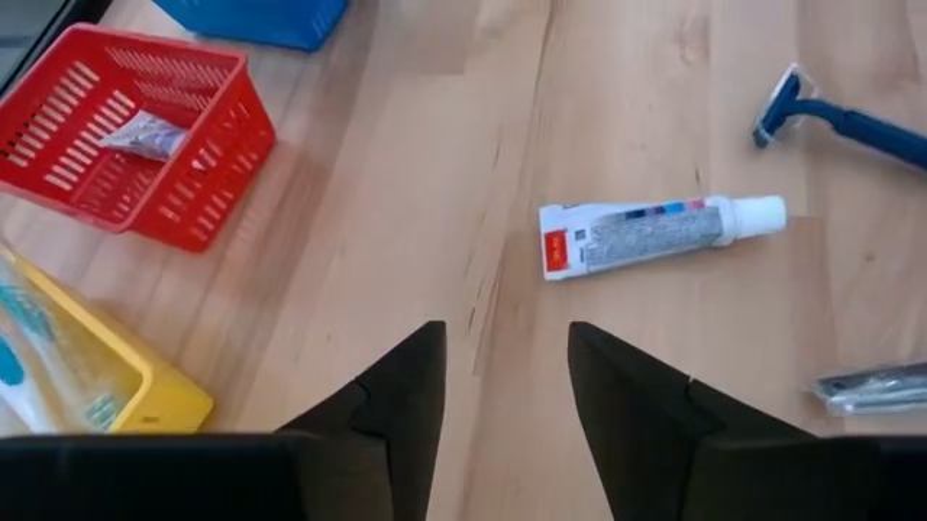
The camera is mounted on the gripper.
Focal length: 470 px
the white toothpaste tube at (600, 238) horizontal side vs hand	right
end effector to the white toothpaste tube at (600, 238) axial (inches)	4
